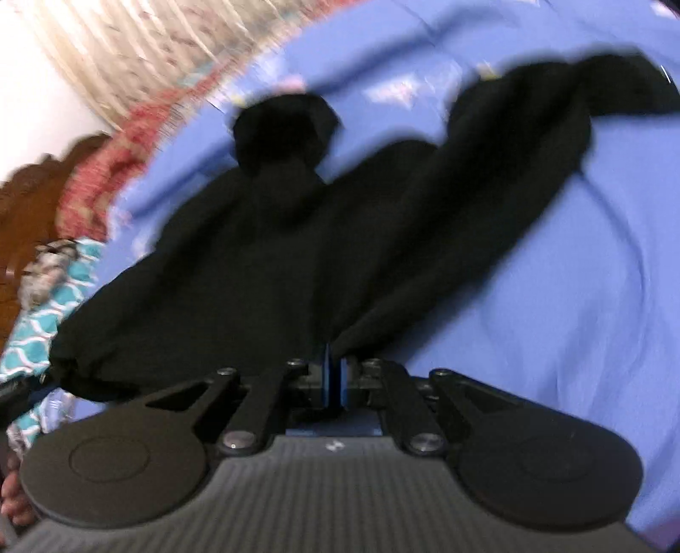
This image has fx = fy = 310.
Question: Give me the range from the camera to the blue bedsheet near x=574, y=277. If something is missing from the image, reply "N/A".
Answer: 13.6cm

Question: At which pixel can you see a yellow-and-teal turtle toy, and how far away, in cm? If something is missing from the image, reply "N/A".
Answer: N/A

